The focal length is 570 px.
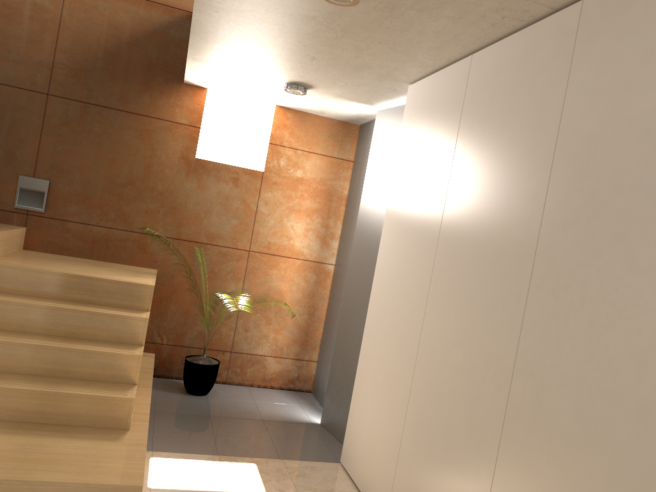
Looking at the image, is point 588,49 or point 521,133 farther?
point 521,133

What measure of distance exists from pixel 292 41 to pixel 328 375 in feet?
9.30

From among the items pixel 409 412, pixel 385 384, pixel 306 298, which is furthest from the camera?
pixel 306 298

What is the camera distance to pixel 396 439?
2979mm

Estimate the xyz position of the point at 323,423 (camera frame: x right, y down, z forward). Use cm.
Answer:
(-4, 139, 444)

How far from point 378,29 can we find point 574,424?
2.00m

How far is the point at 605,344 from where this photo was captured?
1.74 meters

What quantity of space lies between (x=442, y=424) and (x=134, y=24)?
397cm

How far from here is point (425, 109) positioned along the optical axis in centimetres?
333

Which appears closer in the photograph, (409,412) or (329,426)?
(409,412)

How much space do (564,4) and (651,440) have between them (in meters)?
1.62

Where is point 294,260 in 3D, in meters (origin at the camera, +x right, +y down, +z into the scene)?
(-0.31, 0.13, 5.17)

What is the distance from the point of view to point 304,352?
525cm

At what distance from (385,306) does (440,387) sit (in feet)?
2.78

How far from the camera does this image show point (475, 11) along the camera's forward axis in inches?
95.1

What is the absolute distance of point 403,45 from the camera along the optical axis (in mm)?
2975

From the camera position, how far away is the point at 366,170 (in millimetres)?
4430

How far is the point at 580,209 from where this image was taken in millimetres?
1938

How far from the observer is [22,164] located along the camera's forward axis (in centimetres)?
451

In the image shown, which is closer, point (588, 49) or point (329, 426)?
point (588, 49)

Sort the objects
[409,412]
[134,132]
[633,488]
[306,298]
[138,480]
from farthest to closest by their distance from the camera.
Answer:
[306,298]
[134,132]
[409,412]
[138,480]
[633,488]

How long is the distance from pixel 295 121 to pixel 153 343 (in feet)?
7.57

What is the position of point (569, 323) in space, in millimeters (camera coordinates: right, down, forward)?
(806, 260, 1900)
